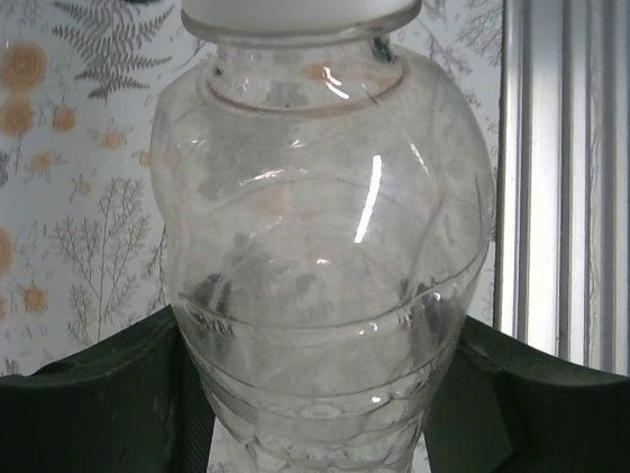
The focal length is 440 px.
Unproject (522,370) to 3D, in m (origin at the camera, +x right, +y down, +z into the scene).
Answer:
(0.034, 0.022, 0.072)

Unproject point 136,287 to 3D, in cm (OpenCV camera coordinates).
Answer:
(-13.2, 3.7, 32.3)

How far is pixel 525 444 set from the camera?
0.200 ft

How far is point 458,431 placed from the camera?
90 mm

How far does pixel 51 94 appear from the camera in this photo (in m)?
0.34

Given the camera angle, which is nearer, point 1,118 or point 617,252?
point 617,252

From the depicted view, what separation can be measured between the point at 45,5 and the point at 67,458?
0.40 meters

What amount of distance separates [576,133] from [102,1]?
0.38 meters

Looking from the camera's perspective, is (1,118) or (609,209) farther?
(1,118)

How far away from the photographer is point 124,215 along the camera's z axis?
328 mm

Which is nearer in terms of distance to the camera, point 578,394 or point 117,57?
point 578,394

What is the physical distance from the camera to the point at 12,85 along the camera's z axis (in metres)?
0.34

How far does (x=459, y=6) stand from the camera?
0.33 meters

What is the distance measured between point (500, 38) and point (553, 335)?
22.1 cm

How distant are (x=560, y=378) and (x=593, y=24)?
0.36 meters

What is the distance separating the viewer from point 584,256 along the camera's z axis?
31.3cm

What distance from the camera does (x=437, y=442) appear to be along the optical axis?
108 mm
